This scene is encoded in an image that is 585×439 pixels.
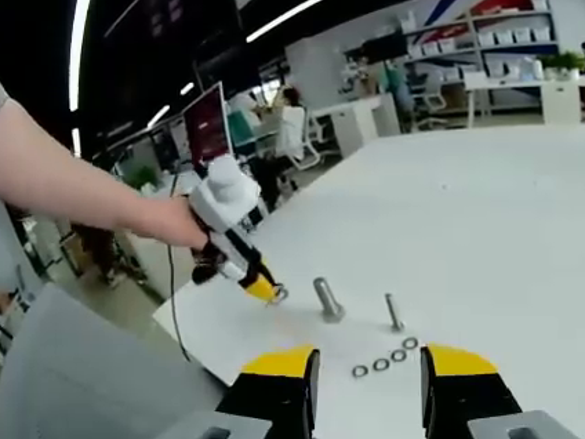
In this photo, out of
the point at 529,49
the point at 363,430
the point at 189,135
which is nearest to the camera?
the point at 363,430

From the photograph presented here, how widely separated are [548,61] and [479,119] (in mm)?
2021

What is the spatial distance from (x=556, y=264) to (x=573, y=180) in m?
0.319

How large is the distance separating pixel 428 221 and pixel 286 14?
17.321ft

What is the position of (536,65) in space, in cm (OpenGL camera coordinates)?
(247.3, 170.9, -197.8)

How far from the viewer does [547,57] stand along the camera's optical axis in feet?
6.248

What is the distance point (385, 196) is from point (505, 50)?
16.895ft

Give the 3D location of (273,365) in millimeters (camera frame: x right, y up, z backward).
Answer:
(-8, -50, -93)

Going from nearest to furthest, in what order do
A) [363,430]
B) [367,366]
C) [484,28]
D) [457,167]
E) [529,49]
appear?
[363,430] → [367,366] → [457,167] → [529,49] → [484,28]

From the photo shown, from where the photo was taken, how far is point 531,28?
283.2 cm

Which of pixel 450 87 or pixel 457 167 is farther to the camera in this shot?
pixel 450 87

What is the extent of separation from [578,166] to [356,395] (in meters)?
0.725

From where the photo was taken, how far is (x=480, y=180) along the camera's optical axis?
1.921 ft

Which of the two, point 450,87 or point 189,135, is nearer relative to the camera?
point 189,135

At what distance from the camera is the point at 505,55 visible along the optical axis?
3458 mm

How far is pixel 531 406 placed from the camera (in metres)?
0.159

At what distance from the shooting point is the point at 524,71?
6.985 feet

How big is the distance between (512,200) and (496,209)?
0.050 m

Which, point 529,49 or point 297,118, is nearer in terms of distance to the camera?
point 297,118

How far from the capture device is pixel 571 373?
0.512 feet

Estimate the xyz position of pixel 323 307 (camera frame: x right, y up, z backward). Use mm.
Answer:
(44, -133, -428)

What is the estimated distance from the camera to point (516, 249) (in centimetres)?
34.8

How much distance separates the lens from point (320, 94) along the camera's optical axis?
238.40 inches
